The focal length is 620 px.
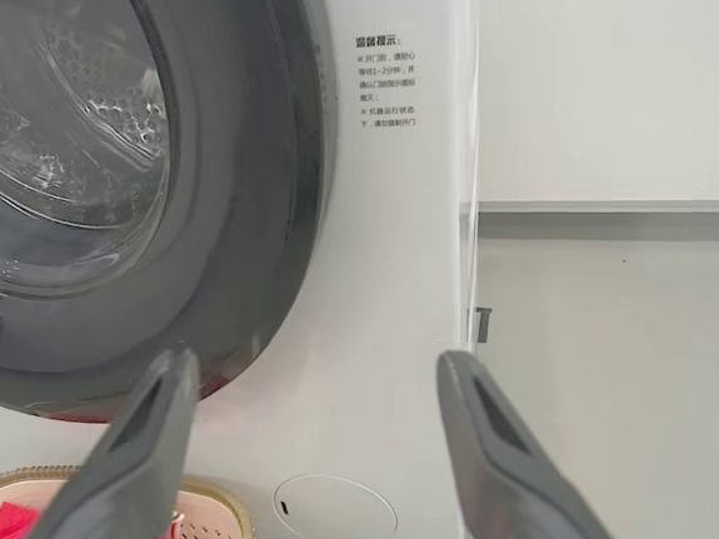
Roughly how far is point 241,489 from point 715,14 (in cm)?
74.1

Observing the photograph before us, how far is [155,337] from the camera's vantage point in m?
0.360

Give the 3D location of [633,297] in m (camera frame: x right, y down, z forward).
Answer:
(0.349, 0.037, 0.842)

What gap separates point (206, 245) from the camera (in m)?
0.319

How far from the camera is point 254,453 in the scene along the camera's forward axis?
457 millimetres

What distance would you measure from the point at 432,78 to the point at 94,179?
0.241 meters

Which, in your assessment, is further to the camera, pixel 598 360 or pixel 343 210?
pixel 598 360

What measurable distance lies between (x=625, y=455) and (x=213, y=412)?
417 mm

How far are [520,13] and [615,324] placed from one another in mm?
400

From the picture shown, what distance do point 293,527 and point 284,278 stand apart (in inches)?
11.38

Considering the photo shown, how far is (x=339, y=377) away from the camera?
0.398 m

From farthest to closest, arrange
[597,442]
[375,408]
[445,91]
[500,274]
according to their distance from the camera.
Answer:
[500,274], [597,442], [375,408], [445,91]

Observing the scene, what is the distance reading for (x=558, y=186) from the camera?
94.3 cm

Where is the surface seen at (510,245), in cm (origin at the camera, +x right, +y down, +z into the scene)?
(22.5, -3.4, 97.9)

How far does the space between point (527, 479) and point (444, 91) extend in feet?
0.778

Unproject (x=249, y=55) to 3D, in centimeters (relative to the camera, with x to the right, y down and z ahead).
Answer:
(-4.6, -8.8, 25.8)

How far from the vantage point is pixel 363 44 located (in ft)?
0.930

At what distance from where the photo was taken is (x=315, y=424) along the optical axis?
428mm

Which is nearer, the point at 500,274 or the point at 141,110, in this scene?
the point at 141,110

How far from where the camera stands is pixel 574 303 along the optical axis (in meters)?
0.843

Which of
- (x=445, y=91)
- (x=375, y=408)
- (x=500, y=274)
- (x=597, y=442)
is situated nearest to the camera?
(x=445, y=91)

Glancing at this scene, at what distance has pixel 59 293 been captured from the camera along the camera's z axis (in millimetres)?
392
